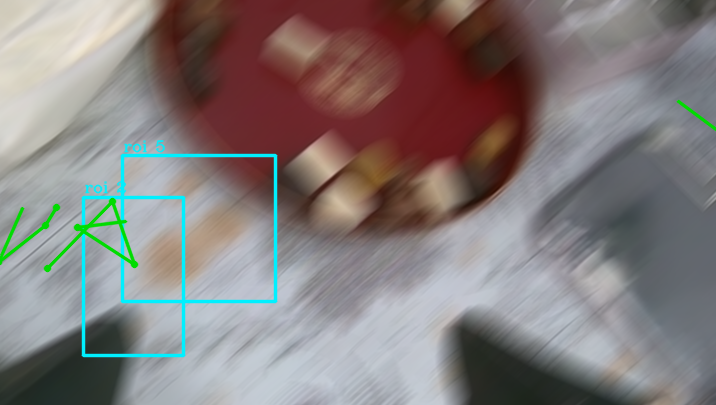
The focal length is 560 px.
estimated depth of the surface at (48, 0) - 38.9 centimetres.
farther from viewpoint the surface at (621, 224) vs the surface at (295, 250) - The surface at (621, 224).
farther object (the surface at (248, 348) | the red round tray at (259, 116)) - The red round tray at (259, 116).
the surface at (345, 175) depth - 40.8 centimetres.
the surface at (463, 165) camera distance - 43.1 centimetres.
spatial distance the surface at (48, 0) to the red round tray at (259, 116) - 16.9 centimetres.
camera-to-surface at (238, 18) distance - 45.3 centimetres.
